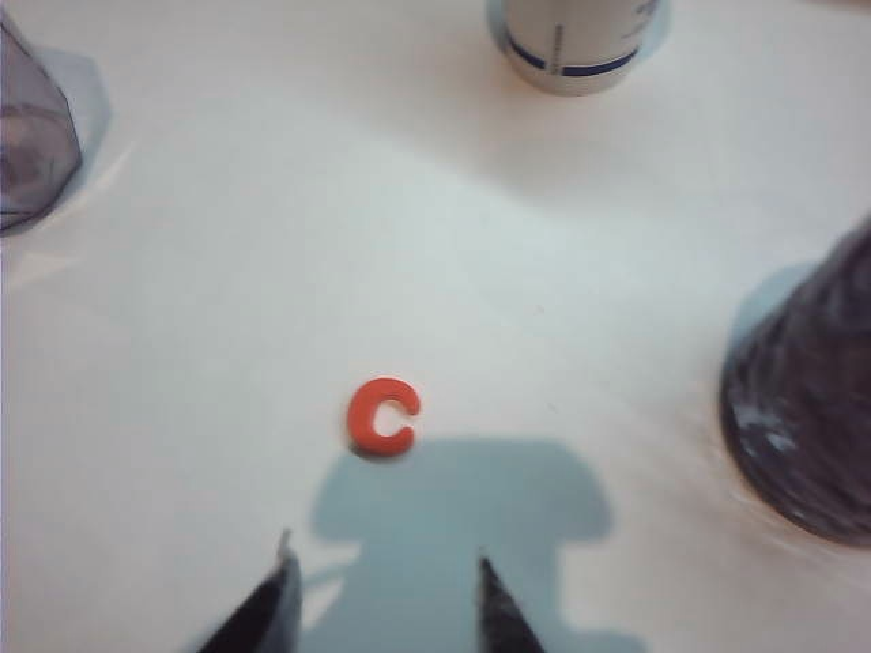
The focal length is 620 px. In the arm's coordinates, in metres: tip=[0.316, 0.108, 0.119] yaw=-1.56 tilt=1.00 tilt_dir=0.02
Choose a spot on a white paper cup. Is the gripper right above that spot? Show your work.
White paper cup: pixel (569, 46)
Spot straight below the gripper: (418, 591)
Offset right in the picture ≈ 0.048 m
Offset up in the picture ≈ 0.175 m
Picture right, in the arm's axes = (cos(yaw), sin(yaw)) = (cos(-1.56), sin(-1.56)) = (0.011, -1.000)
Picture up, in the arm's axes = (-sin(yaw), cos(yaw)) = (1.000, 0.011)
Move = offset right × picture right + offset up × picture up = 0.048 × (0.011, -1.000) + 0.175 × (1.000, 0.011) = (0.176, -0.046) m
New position = tip + move = (0.316, 0.108) + (0.176, -0.046) = (0.492, 0.062) m
Length of the move = √(0.176² + (-0.046)²) = 0.182 m
Lined up (within 0.02 m)? 0.182 ≥ 0.02, so no
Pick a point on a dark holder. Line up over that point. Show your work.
Dark holder: pixel (796, 380)
Spot straight below the gripper: (418, 591)
Offset right in the picture ≈ 0.090 m
Offset up in the picture ≈ 0.045 m
Picture right, in the arm's axes = (cos(yaw), sin(yaw)) = (cos(-1.56), sin(-1.56)) = (0.011, -1.000)
Picture up, in the arm's axes = (-sin(yaw), cos(yaw)) = (1.000, 0.011)
Move = offset right × picture right + offset up × picture up = 0.090 × (0.011, -1.000) + 0.045 × (1.000, 0.011) = (0.046, -0.090) m
New position = tip + move = (0.316, 0.108) + (0.046, -0.090) = (0.362, 0.018) m
Length of the move = √(0.046² + (-0.090)²) = 0.101 m
Already lined up (within 0.02 m)? 0.101 ≥ 0.02, so no
